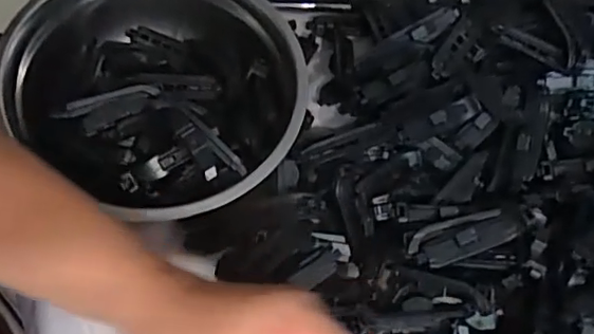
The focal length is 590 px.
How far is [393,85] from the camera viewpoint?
16.87 inches

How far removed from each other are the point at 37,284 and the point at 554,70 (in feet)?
1.253

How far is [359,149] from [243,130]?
84 millimetres

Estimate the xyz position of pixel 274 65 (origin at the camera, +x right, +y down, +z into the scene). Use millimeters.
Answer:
(-18, -76, 454)

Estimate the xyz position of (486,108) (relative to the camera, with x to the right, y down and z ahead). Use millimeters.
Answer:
(138, -42, 442)

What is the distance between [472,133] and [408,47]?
80 millimetres

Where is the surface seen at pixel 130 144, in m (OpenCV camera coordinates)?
(-0.114, -0.015, 0.403)

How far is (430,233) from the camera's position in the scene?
0.377m

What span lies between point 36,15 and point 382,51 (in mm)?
245

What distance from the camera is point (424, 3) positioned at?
542 mm

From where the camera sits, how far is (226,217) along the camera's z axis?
0.396m

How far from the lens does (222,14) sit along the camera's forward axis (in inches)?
18.08

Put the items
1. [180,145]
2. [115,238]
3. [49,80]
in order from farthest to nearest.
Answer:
[49,80], [180,145], [115,238]

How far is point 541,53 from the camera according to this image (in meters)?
0.456

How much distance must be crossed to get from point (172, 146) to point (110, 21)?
0.126 meters

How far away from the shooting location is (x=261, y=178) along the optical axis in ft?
1.254

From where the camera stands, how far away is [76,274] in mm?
265

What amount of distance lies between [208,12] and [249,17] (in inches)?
1.29

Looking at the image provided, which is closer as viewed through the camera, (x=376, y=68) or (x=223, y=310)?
(x=223, y=310)

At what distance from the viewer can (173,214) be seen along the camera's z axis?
364 mm

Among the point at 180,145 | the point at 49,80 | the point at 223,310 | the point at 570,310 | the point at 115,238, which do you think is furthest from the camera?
the point at 49,80

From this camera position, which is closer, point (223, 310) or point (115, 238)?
point (223, 310)

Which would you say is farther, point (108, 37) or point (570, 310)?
point (108, 37)
